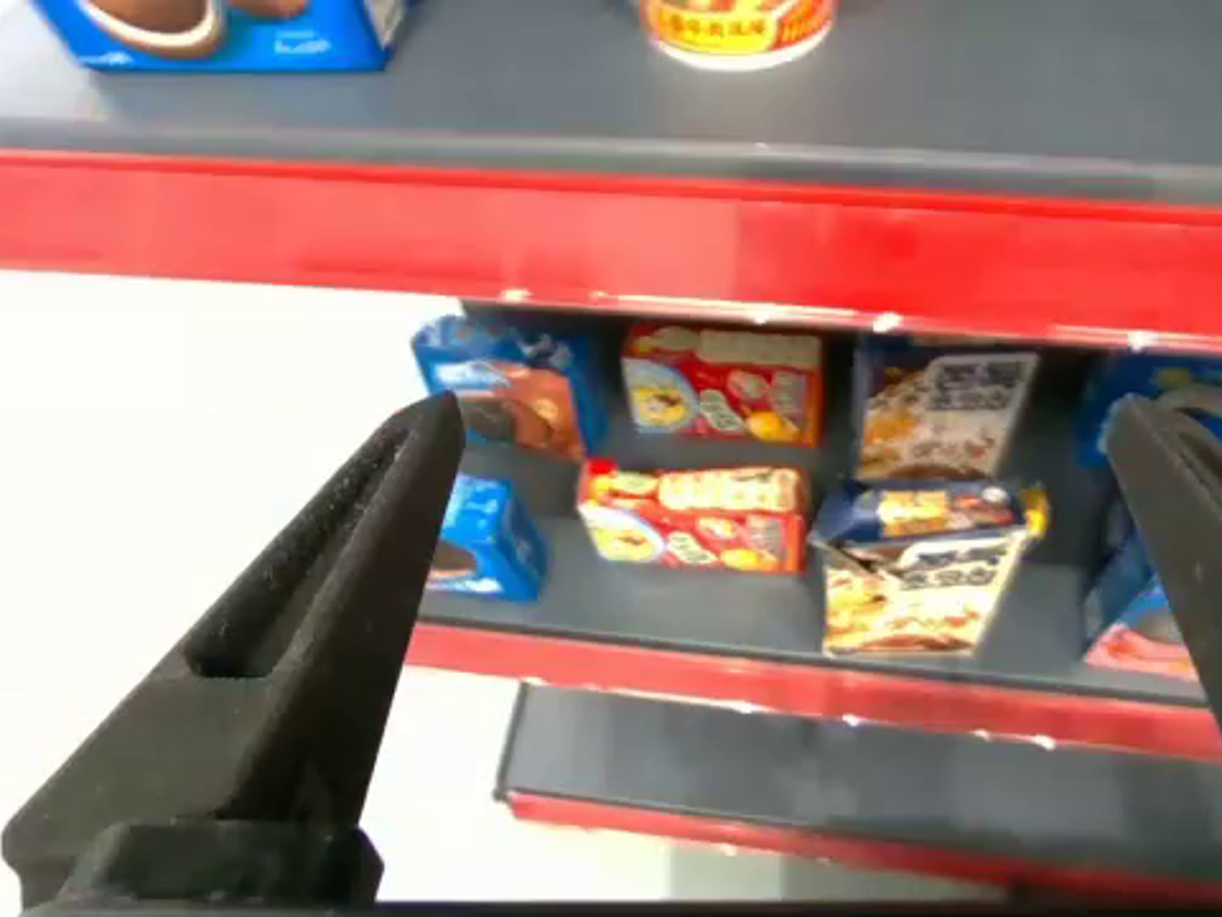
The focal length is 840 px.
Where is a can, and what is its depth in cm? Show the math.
Location: (734, 36)
Edges: (650, 35), (823, 35)
Span in pixels = 823 - 650 = 173 px
True span ≈ 5.3 cm
Depth = focal length * true span / span in pixels = 840 * 5.3 / 173 = 25.7 cm
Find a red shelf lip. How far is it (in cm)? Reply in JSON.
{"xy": [826, 691], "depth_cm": 56.7}
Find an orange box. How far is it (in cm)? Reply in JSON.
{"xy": [716, 518], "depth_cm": 53.4}
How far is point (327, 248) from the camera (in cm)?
25.6
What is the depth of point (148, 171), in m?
0.248
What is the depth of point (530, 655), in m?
0.593
